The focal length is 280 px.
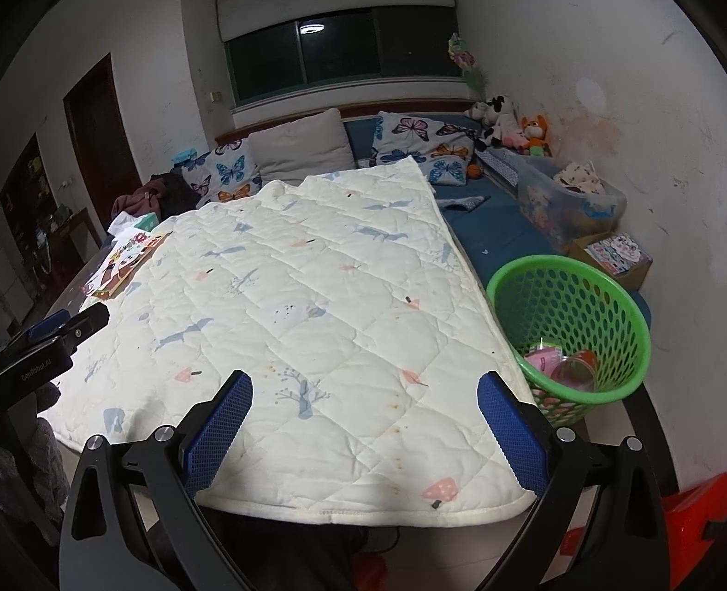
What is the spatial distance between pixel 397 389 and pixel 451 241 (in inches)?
9.77

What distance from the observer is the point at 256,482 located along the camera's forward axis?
17.9cm

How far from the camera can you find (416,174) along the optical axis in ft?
1.939

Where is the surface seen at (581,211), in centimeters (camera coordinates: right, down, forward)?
(70.4, -27.1, 69.2)

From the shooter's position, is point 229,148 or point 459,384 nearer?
point 459,384

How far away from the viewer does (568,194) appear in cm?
68.8

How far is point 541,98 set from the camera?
0.961m

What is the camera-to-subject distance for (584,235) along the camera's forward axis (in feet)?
2.413

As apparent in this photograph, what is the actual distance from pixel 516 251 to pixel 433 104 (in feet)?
4.649

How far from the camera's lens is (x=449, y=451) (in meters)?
0.186

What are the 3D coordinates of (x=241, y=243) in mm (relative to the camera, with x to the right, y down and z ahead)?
(-224, -96, 485)

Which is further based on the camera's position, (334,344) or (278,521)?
(334,344)

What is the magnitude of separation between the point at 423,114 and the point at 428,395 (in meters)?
1.793

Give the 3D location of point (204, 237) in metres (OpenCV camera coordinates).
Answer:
(-0.348, -0.126, 0.544)

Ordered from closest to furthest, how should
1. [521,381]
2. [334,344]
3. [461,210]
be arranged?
[521,381]
[334,344]
[461,210]

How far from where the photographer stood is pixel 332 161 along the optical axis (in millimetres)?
1505

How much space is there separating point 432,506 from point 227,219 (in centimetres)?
65.1

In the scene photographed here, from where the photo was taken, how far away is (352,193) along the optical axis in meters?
0.576

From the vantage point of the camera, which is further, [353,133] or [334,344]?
[353,133]

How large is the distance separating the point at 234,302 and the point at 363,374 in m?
0.211

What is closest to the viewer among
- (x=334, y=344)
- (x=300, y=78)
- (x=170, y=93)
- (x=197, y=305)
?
(x=334, y=344)

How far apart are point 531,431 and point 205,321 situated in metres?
0.372

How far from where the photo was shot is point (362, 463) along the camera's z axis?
0.189 metres
